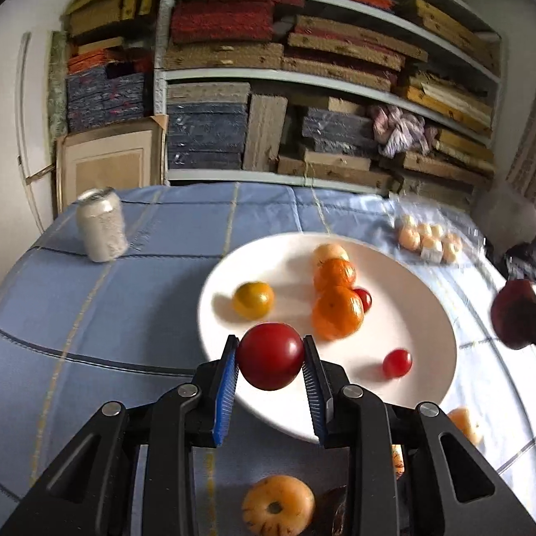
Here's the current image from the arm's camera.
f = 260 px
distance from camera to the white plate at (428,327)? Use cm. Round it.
It's 24 cm away.
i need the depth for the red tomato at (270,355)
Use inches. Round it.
Approximately 4 in.
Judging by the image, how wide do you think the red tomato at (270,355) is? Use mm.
The red tomato at (270,355): about 29 mm.
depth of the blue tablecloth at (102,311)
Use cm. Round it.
Estimated at 23 cm.
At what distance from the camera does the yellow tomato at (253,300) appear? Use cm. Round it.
It's roughly 22 cm from the lens.
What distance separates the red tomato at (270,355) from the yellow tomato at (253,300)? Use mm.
approx 122 mm
